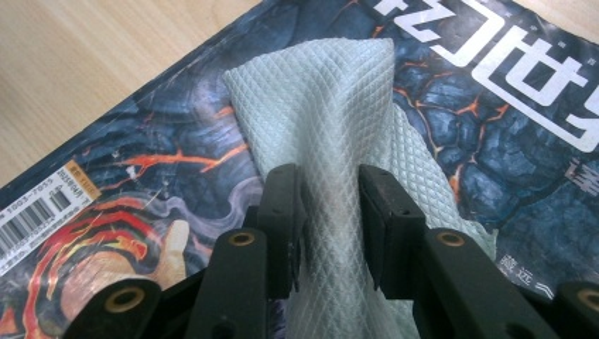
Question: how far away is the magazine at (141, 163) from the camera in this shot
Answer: around 4.6 inches

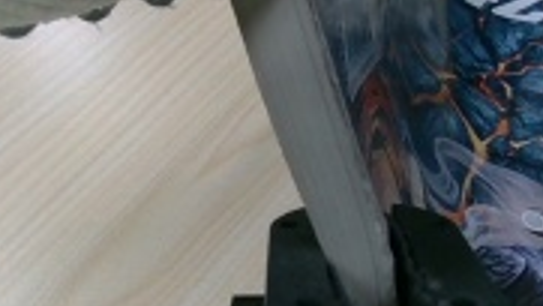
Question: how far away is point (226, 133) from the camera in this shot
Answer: around 10.4 inches

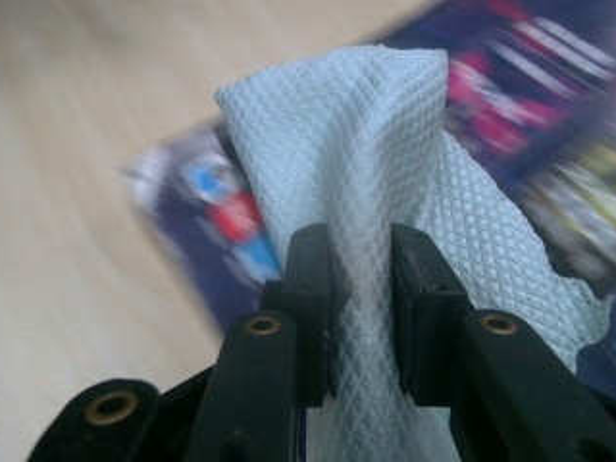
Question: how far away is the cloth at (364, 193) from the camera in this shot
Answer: around 3.2 inches

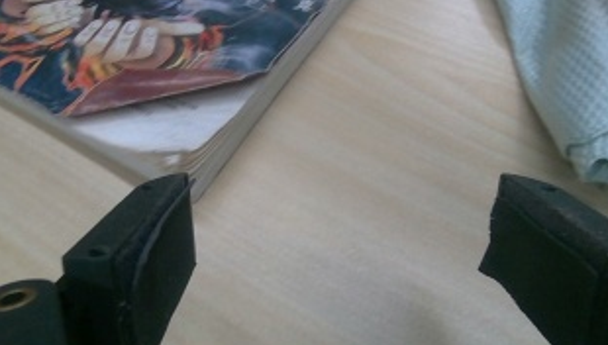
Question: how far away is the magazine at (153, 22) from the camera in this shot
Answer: around 7.3 inches

